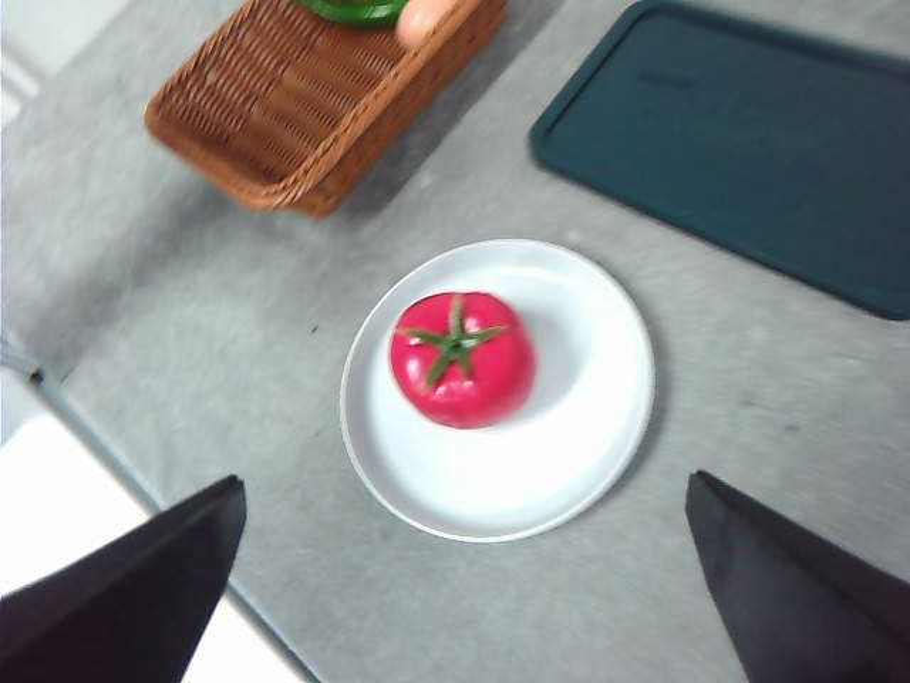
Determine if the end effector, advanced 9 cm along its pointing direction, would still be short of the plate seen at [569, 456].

Yes.

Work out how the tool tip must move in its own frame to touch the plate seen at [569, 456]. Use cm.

right by 5.6, down by 11.6 and forward by 20.2

